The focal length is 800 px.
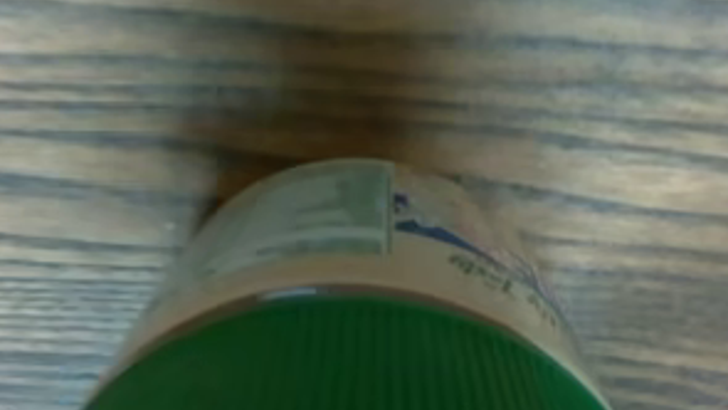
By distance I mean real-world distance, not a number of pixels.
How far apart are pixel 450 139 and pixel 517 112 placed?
0.01m

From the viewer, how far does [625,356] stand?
146 mm

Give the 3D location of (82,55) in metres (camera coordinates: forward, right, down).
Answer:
(0.132, -0.047, -0.025)

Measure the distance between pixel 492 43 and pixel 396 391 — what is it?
0.264 ft

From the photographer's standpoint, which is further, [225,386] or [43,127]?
[43,127]

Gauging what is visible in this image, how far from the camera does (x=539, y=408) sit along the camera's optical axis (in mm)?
69

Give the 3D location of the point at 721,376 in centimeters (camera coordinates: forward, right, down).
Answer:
(14.7, 6.6, 3.1)

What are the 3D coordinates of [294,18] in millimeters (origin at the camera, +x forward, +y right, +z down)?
(130, -11, -31)

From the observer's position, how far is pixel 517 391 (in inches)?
2.73

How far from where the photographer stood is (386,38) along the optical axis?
0.429 feet

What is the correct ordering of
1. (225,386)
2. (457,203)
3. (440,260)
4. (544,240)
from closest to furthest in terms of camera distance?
(225,386) → (440,260) → (457,203) → (544,240)

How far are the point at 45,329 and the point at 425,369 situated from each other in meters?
0.10

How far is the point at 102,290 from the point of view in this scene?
5.66 inches

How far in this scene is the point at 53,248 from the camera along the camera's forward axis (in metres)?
0.14

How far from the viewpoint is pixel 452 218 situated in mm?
109

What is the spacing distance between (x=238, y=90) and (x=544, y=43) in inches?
2.02

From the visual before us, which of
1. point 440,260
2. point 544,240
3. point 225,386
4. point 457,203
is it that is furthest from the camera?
point 544,240

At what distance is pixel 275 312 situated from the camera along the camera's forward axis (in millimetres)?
77

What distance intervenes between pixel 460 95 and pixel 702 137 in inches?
1.65

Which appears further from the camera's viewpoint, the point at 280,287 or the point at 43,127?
the point at 43,127

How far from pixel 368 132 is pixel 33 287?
66 millimetres

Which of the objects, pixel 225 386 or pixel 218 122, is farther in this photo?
pixel 218 122

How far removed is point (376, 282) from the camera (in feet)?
0.27
